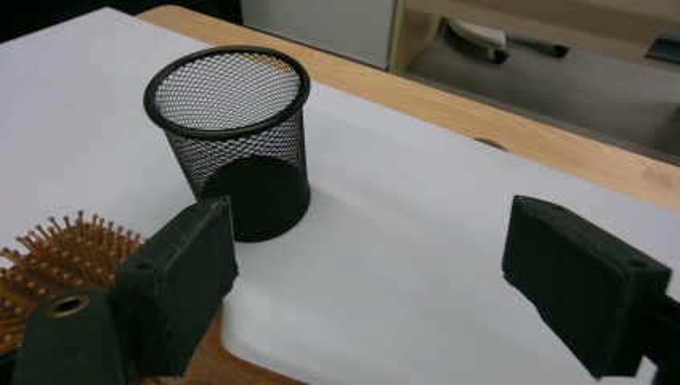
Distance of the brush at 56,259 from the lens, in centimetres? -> roughly 18.6 centimeters
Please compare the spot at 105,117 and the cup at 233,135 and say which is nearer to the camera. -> the cup at 233,135
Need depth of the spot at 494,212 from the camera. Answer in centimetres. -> roughly 26.6 centimeters
